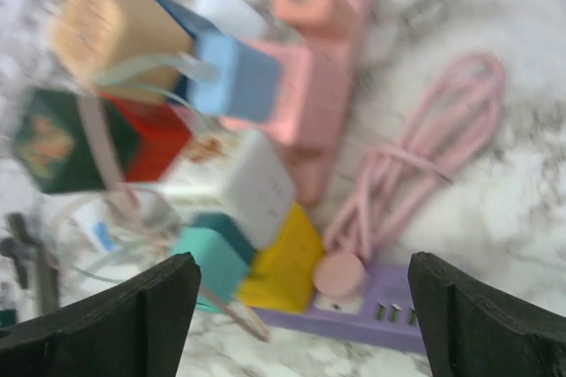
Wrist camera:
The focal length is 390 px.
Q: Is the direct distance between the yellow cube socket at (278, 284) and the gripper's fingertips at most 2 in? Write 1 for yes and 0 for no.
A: 0
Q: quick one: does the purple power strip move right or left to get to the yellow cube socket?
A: Left.
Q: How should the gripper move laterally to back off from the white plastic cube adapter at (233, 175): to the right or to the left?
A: Right.
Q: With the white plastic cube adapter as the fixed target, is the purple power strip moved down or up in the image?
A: Up.
